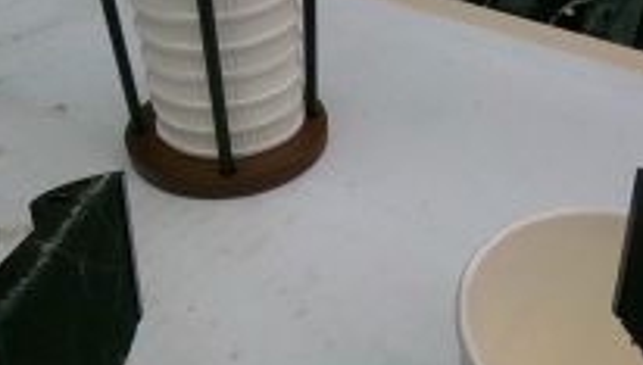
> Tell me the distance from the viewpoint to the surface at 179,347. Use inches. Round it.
10 in.
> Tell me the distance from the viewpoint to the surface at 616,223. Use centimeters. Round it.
17 cm.
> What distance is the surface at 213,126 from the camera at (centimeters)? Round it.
33 cm.
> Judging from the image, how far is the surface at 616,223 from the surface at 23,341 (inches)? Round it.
6 in.
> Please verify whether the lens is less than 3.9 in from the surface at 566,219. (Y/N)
N.
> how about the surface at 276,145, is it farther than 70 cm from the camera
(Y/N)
N.
